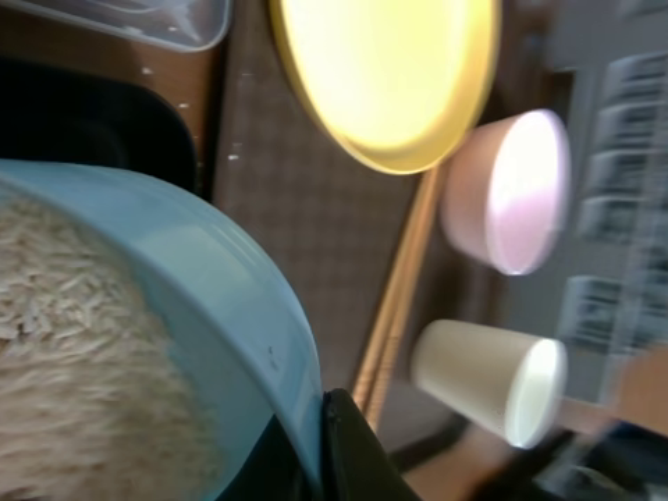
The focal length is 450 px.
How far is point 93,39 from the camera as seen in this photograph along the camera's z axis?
163mm

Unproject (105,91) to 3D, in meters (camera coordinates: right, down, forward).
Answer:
(-0.077, -0.053, 0.147)

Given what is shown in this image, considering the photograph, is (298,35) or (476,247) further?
(476,247)

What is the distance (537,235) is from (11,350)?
36.3 centimetres

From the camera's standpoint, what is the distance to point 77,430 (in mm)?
103

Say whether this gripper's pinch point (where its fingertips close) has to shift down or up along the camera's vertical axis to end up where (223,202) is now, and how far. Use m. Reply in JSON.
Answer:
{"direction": "up", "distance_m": 0.057}

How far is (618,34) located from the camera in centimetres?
39.4

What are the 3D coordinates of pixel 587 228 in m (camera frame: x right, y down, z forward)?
(0.222, -0.019, 0.406)

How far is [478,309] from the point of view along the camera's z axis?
41.4 centimetres

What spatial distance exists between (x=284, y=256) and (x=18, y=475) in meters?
0.160

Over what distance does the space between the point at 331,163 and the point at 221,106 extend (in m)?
0.076

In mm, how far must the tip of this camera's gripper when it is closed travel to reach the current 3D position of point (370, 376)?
233

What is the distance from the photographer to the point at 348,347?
0.297 meters

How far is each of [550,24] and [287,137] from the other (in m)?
0.327

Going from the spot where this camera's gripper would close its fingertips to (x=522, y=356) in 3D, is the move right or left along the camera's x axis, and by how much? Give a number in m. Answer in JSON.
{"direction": "right", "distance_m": 0.127}

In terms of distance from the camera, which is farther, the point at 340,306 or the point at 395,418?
the point at 395,418

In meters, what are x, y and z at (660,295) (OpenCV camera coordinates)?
(0.270, 0.038, 0.384)

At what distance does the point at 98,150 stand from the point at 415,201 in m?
0.210

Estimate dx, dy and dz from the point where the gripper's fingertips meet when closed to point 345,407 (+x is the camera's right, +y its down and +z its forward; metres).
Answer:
(0.008, -0.006, -0.014)

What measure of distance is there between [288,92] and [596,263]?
1.036ft

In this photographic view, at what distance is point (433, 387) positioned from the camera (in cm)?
33.7

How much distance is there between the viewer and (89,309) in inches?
3.88

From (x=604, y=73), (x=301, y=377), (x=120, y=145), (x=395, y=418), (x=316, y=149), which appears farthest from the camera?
(x=604, y=73)

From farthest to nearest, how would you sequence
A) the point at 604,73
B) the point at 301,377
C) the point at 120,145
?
the point at 604,73 > the point at 120,145 > the point at 301,377

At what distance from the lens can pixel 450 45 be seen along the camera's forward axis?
0.312 meters

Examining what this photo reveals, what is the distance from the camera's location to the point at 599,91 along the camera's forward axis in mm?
403

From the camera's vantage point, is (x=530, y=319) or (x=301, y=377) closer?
(x=301, y=377)
